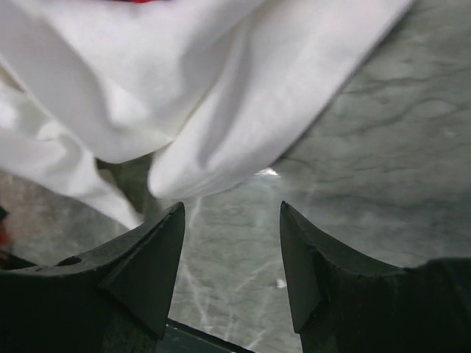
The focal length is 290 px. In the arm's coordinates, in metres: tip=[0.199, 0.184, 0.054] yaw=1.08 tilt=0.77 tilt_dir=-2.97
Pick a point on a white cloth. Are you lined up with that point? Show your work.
White cloth: pixel (210, 84)
Going straight down, the gripper lands at: (269, 186)
Gap right in the image: about -0.016 m
Gap up in the image: about 0.063 m
Image right, in the arm's axes = (cos(yaw), sin(yaw)) = (cos(1.08), sin(1.08)) = (0.471, 0.882)
Image up, in the arm's axes = (-sin(yaw), cos(yaw)) = (-0.882, 0.471)
Move = gap right * image right + gap up * image up = -0.016 * (0.471, 0.882) + 0.063 * (-0.882, 0.471) = (-0.063, 0.016) m
Target = tip + move = (0.199, 0.184) + (-0.063, 0.016) = (0.136, 0.200) m
Distance to move = sqrt((-0.063)^2 + 0.016^2) = 0.065 m
Lined up (within 0.02 m)? 0.065 >= 0.02, so no
